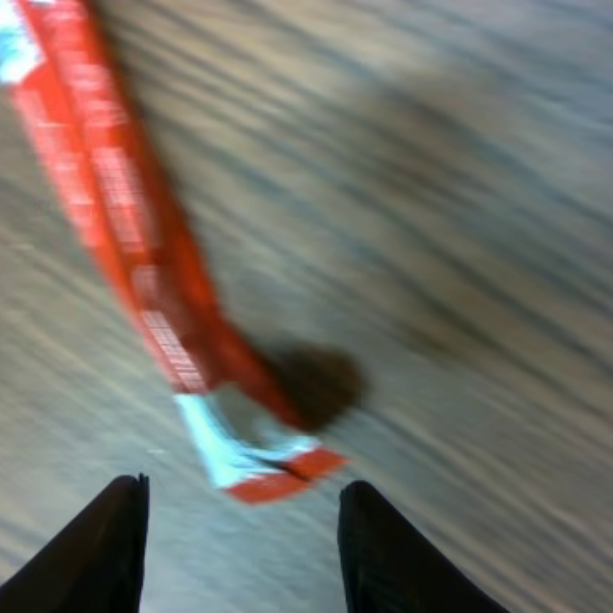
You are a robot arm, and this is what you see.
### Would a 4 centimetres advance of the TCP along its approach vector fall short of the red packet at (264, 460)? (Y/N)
N.

